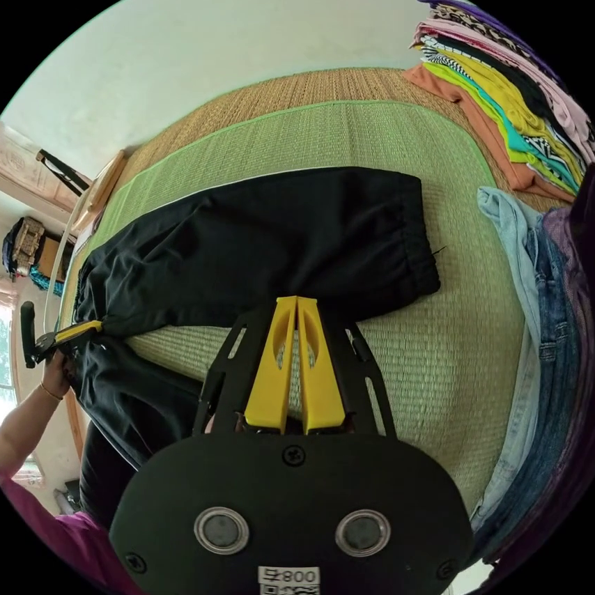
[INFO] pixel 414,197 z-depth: 7.0 inches.
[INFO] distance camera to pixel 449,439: 4.8 inches.
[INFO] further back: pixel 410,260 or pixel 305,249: Pixel 305,249.
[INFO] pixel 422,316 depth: 6.3 inches.
